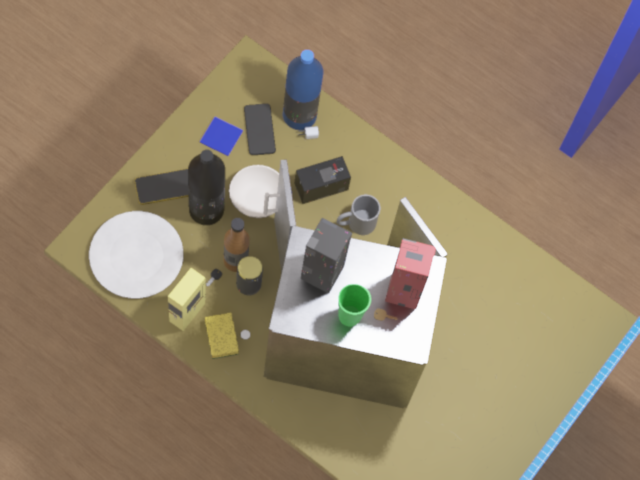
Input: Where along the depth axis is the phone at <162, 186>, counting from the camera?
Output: 3.8 m
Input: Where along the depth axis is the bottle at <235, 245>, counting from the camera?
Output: 3.6 m
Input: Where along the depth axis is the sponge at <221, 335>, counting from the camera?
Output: 3.7 m
